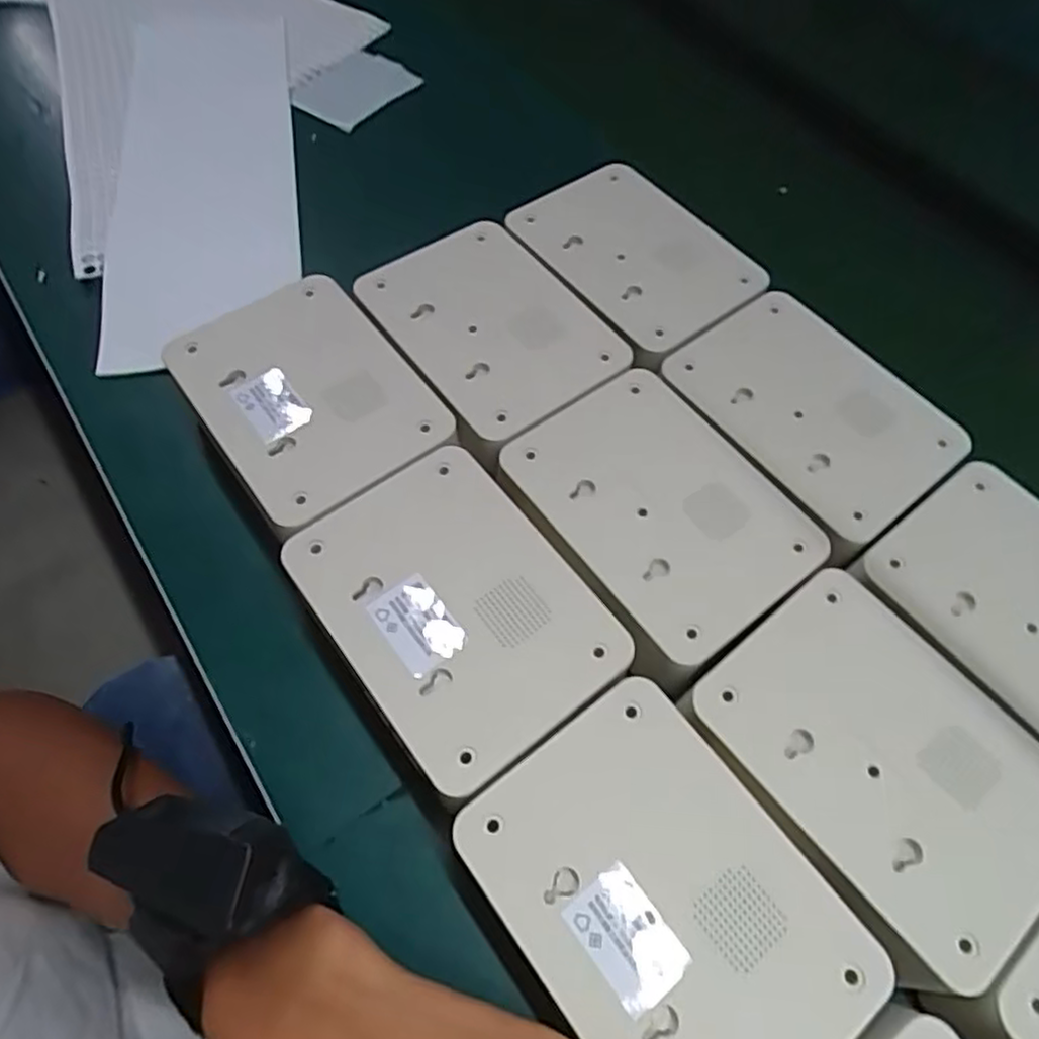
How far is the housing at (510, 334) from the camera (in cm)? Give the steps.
Endpoints: (427, 246), (565, 405)
Actual size ≈ 11.6 cm
Size in the image = √((565 − 427)² + (405 − 246)²) = 211 px
Focal length ≈ 680 px
Depth = focal length × actual size ÷ size in the image = 680 × 11.6 ÷ 211 = 37.4 cm
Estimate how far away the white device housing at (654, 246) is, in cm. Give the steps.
Endpoints: (506, 217), (768, 285)
Actual size ≈ 15.9 cm
Size in the image = √((768 − 506)² + (285 − 217)²) = 271 px
Depth = focal length × actual size ÷ size in the image = 680 × 15.9 ÷ 271 = 39.9 cm
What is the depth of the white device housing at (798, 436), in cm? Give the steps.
Endpoints: (722, 321), (915, 502)
Actual size ≈ 13.7 cm
Size in the image = √((915 − 722)² + (502 − 321)²) = 265 px
Depth = focal length × actual size ÷ size in the image = 680 × 13.7 ÷ 265 = 35.2 cm
